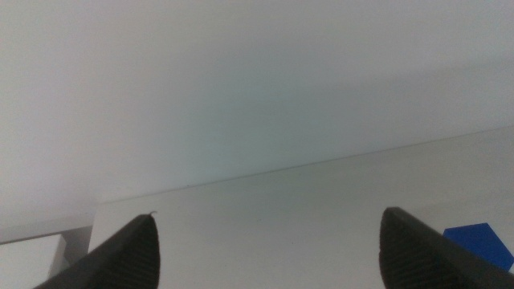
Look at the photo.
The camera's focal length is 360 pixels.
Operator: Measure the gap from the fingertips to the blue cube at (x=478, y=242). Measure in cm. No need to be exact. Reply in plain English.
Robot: I'd put it at 39 cm.
